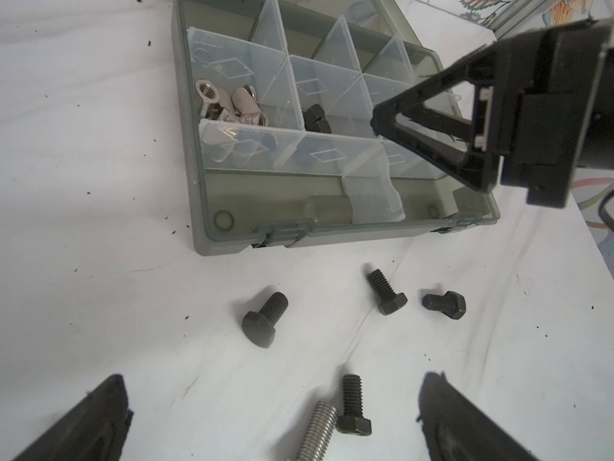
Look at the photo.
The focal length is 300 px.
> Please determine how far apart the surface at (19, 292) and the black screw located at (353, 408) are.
~0.214 m
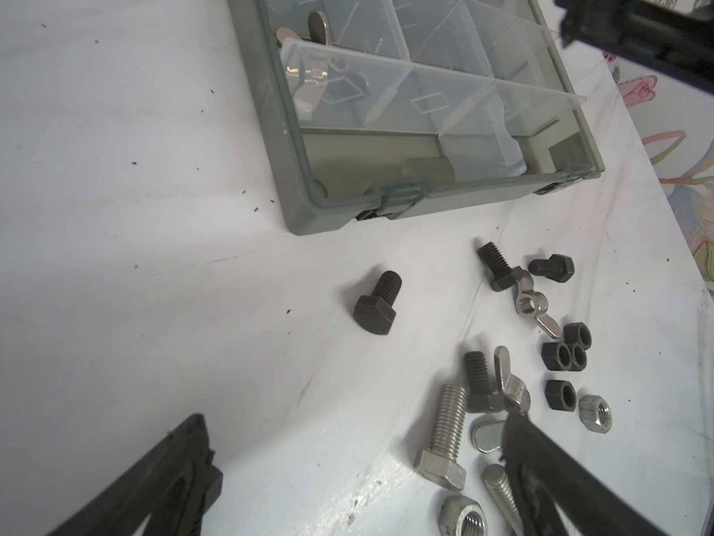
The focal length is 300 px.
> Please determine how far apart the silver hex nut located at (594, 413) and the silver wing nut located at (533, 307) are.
~0.096 m
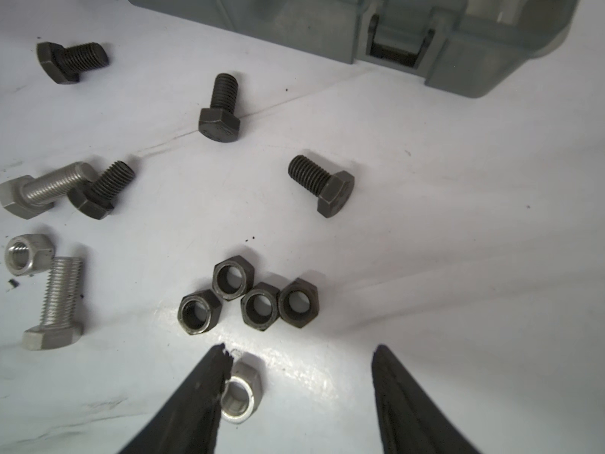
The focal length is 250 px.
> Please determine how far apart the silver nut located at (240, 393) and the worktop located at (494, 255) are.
~0.153 m
